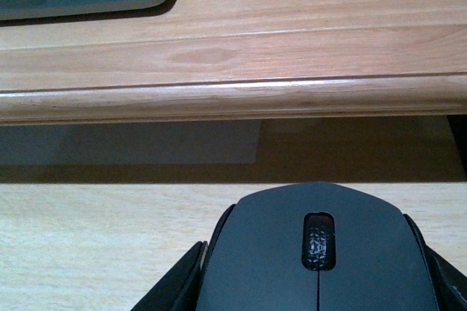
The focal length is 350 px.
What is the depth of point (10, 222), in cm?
23.6
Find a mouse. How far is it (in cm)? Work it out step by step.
Position in the image: (317, 292)
Endpoints: (201, 281), (431, 281)
Size in pixels = 431 - 201 = 230 px
Actual size: about 5.5 cm
Depth = focal length * actual size / size in pixels = 350 * 5.5 / 230 = 8.4 cm
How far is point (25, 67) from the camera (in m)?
0.206
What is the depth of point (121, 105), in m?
0.180
